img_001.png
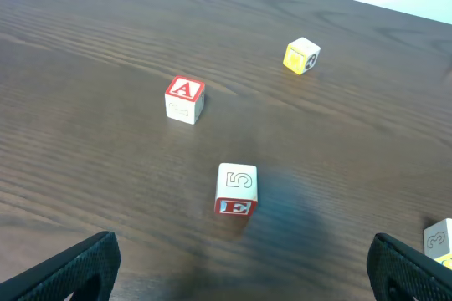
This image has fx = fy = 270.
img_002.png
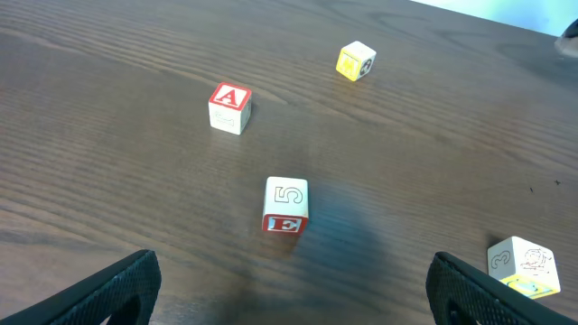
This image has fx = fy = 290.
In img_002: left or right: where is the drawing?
right

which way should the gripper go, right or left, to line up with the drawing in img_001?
right

